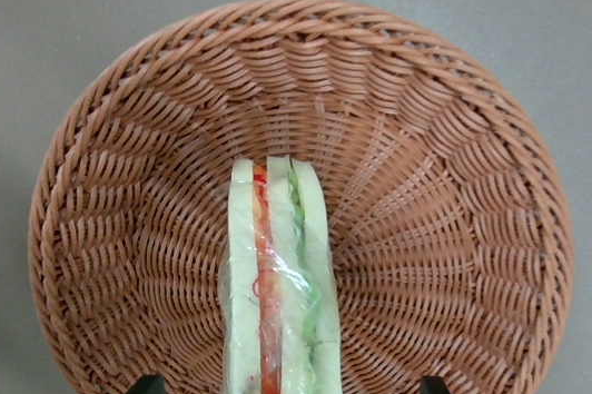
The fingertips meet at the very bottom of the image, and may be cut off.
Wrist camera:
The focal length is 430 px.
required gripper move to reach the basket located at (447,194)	Right: 8.5 cm; up: 6.5 cm; forward: 10.9 cm
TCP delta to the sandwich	Left: 0.9 cm; up: 1.3 cm; forward: 2.4 cm
